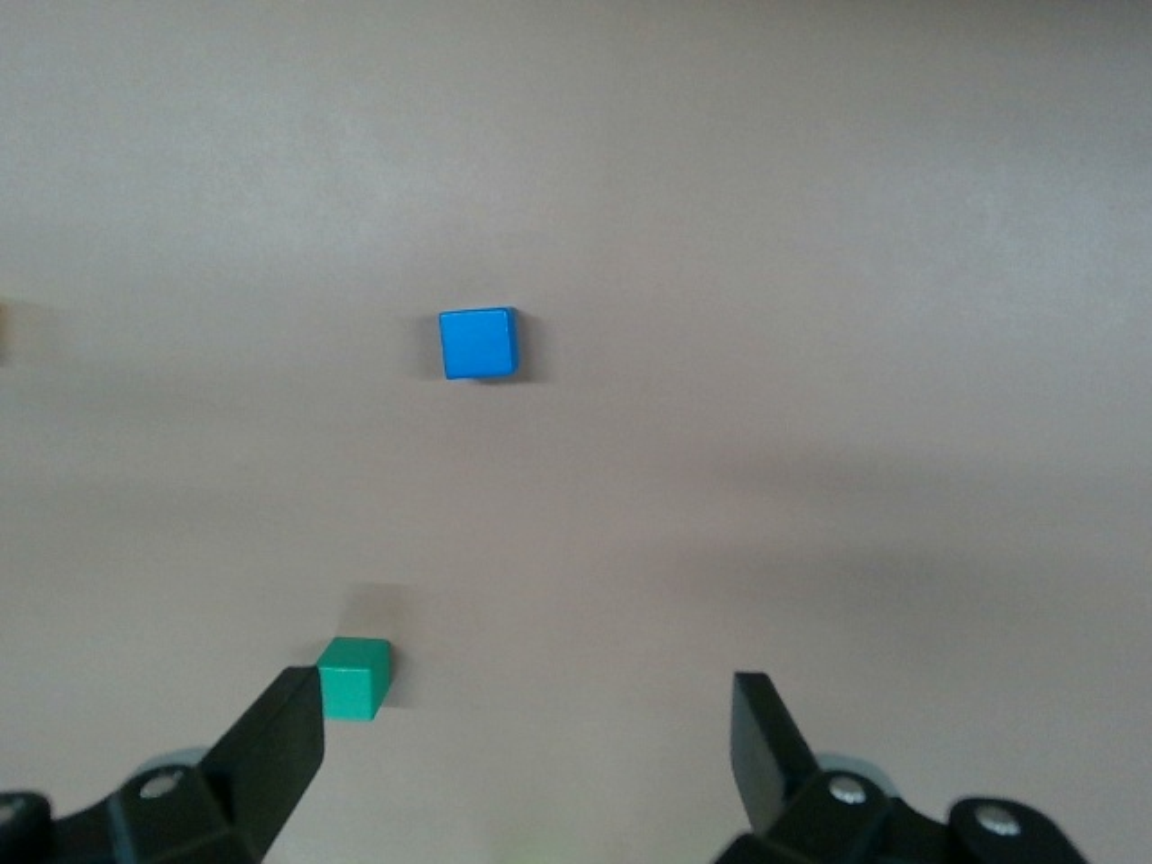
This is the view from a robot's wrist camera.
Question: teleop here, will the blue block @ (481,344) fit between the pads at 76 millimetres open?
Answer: yes

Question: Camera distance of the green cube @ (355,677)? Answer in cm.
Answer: 56.8 centimetres

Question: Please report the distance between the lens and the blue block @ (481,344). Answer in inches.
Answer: 20.0 inches

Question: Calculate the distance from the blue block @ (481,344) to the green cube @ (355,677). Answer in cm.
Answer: 29.4 centimetres

